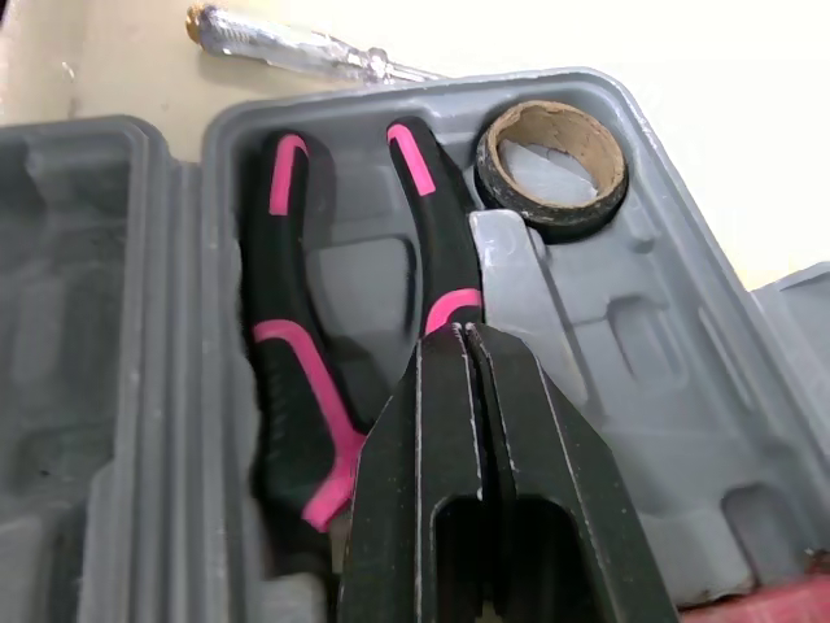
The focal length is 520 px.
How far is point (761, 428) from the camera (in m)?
0.105
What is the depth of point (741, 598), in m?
0.091
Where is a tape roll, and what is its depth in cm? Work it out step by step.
Position in the image: (558, 126)
Edges: (488, 130), (617, 206)
Size in pixels = √((617 - 488)² + (206 - 130)²) = 150 px
Physical size ≈ 3.9 cm
Depth = focal length · physical size / size in pixels = 520 · 3.9 / 150 = 13.5 cm
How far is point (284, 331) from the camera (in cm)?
10.6
